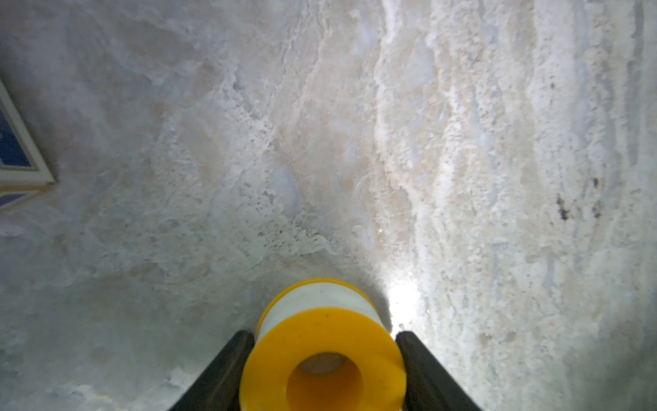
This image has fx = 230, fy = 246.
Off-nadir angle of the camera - 6 deg
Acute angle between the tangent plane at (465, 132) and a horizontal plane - 0 deg
